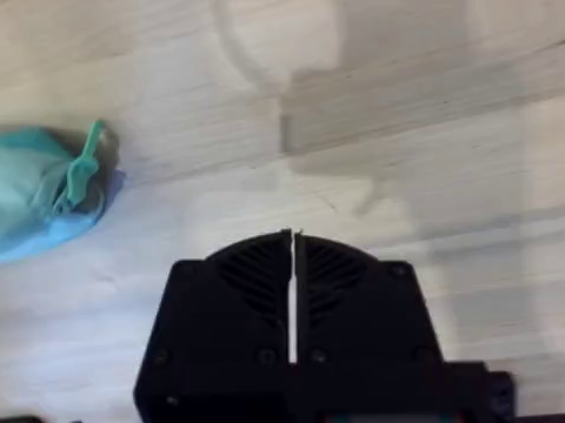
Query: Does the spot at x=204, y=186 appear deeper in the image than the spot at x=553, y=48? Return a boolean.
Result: True
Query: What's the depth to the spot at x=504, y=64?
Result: 9.7 inches
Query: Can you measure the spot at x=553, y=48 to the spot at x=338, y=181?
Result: 5.8 inches
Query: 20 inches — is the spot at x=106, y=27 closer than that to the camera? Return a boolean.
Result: True
